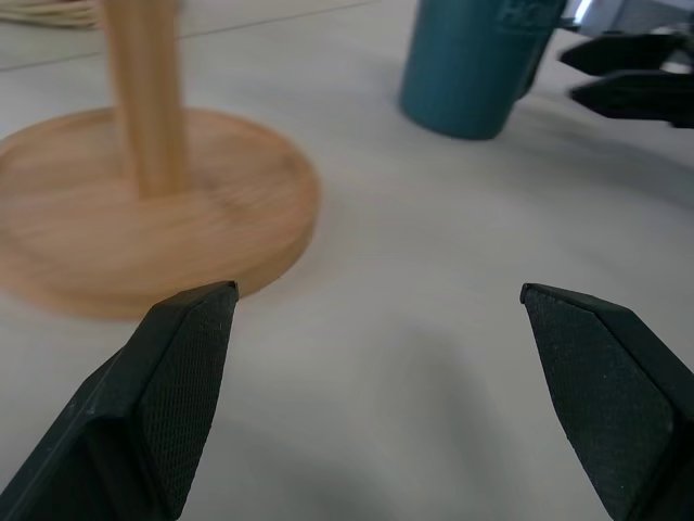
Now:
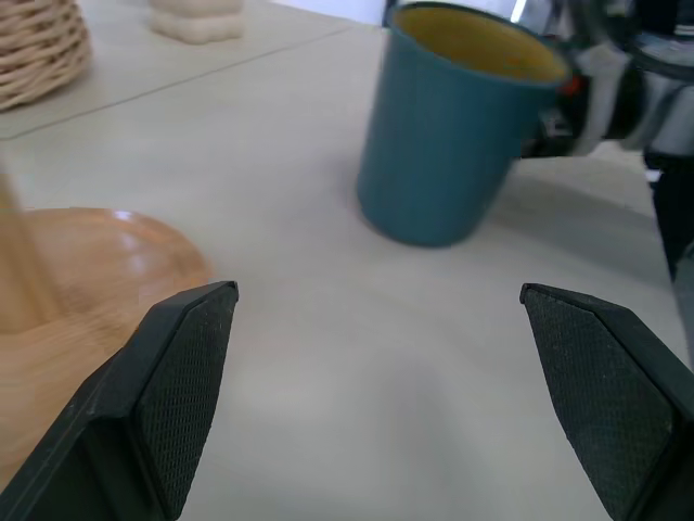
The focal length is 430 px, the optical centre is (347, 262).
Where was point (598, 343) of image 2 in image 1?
on the gripper
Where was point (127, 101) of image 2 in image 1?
[224, 30]
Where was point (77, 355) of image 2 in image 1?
[204, 224]
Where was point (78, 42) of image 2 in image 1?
out of view
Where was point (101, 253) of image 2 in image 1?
[218, 147]
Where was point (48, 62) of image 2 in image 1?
out of view
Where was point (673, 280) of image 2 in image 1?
out of view
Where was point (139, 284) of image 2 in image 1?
[254, 177]
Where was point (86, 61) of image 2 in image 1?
out of view
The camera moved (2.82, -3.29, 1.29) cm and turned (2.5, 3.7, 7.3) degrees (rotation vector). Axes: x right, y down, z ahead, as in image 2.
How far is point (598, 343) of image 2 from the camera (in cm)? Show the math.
Match in image 1: it moves with the camera, so can't triangulate
Estimated depth: about 7.4 cm
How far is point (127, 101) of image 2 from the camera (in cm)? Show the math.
Match in image 1: (224, 30)
Lens distortion: small
Corrected for the turn = (224, 30) rotated by (-2.5, -3.7, -7.3) degrees = (169, 68)
Shift in x = 169 - 127 = 42 px
Pixels from centre = 169 - 347 = -178 px
Depth = (focal length * move right - pixels from centre * move ahead) / shift = (430 * 2.82 - (-178) * 1.29) / 42 = (1212.6 - (-229.62)) / 42 = 1442.22 / 42 = 34.3 cm
